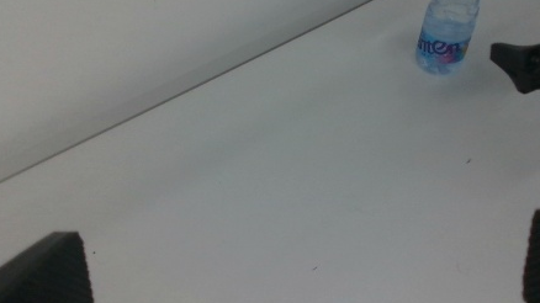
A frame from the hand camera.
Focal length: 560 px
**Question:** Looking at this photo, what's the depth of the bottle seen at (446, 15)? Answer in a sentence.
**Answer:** The estimated depth of the bottle seen at (446, 15) from the camera is 0.674 meters.

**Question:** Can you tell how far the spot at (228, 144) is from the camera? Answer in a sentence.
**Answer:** The spot at (228, 144) has a depth from the camera of 0.656 meters.

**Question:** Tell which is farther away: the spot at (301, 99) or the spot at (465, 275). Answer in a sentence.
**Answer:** Comparing how far the spot at (301, 99) and the spot at (465, 275) are from the camera, the farther is the spot at (301, 99).

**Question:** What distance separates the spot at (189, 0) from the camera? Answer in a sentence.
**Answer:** From the look of it, the spot at (189, 0) is 0.696 meters from the camera.

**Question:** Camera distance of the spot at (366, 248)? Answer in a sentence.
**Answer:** From the lens, the spot at (366, 248) is about 0.568 meters away.

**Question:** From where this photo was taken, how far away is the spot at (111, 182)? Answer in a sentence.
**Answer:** The spot at (111, 182) has a depth from the camera of 0.626 meters.

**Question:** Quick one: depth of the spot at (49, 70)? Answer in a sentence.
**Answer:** Looking through the camera, the spot at (49, 70) is about 0.634 meters away.

